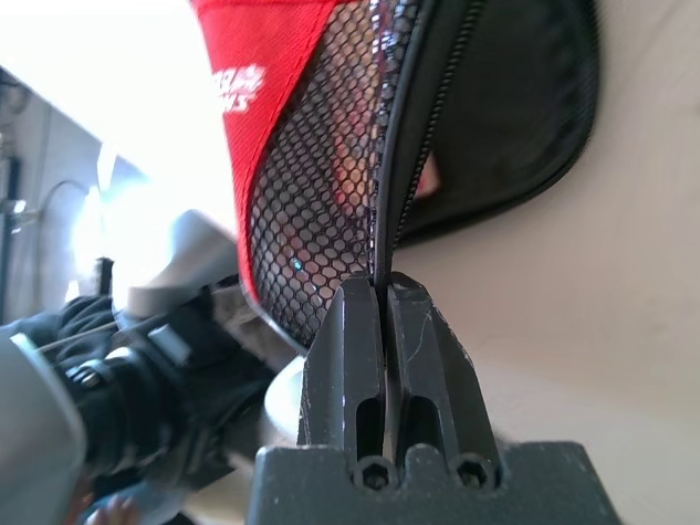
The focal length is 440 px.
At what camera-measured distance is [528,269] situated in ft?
0.418

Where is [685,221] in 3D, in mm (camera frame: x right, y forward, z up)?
(82, 107, 10)

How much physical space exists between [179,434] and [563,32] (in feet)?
1.032

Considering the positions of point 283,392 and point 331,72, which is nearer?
point 331,72

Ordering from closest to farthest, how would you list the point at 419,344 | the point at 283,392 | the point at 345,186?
1. the point at 419,344
2. the point at 345,186
3. the point at 283,392

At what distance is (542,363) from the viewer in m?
0.125

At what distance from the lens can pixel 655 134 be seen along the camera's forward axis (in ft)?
0.363

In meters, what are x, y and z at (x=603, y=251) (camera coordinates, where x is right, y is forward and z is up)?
(0.068, 0.117, 0.003)

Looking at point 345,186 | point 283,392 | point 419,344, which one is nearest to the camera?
point 419,344

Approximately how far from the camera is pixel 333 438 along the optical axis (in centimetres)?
7.4

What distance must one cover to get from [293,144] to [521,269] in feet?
0.274

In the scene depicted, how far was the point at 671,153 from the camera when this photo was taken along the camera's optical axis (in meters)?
0.109

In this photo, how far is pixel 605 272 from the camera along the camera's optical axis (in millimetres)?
116

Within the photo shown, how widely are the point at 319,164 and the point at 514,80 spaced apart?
0.064 metres

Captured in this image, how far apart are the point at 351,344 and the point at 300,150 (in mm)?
79

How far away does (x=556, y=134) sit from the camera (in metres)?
0.121

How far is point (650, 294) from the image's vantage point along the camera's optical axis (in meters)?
0.111

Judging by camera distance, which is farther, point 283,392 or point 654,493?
point 283,392

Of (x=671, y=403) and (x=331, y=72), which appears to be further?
(x=331, y=72)

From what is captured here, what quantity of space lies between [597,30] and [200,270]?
1.309 ft

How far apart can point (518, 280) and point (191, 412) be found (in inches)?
10.34

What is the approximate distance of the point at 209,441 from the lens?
316mm

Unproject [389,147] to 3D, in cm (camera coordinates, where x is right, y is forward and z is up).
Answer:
(1.0, 11.3, 3.0)
